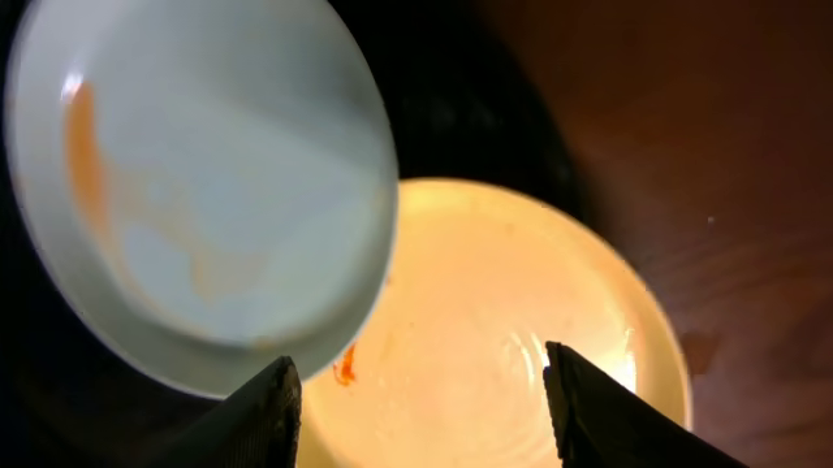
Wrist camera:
### how far ahead of the gripper tips is the smeared mint plate located at (195,195) along its axis
Roughly is fine.
118mm.

### Depth to the yellow plate located at (522,299), please. Roughly is fine.
193mm.

### With depth held fixed, what translation aligns the gripper with the smeared mint plate located at (195,195)? Roughly is fine.
Left 105mm, then up 3mm.

### Is the yellow plate located at (522,299) left or right of the gripper, and by how much? Roughly is fine.
Right 50mm.

